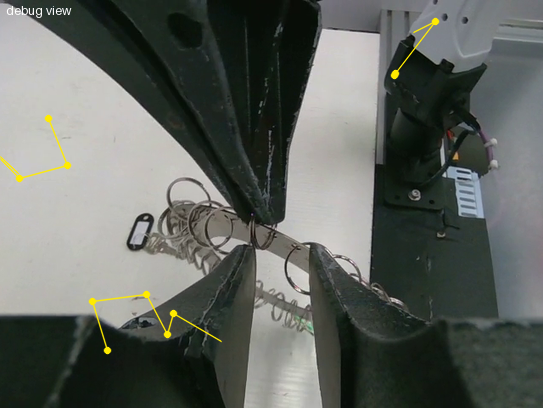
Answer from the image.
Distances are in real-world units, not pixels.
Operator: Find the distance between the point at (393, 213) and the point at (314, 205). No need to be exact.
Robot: approx. 9 centimeters
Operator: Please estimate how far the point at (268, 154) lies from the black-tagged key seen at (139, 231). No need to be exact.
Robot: approx. 32 centimeters
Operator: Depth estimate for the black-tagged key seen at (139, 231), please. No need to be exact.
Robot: approx. 41 centimeters
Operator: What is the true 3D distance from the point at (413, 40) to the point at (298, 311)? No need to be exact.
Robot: approx. 28 centimeters
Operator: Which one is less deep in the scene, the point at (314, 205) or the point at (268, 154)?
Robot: the point at (268, 154)
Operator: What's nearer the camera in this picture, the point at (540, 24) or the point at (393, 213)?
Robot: the point at (393, 213)
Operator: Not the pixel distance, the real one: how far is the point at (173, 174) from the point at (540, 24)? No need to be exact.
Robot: approx. 62 centimeters
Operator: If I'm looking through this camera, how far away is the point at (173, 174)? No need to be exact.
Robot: approx. 46 centimeters
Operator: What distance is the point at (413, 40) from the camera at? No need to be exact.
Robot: approx. 35 centimeters
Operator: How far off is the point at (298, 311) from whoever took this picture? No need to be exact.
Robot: approx. 36 centimeters
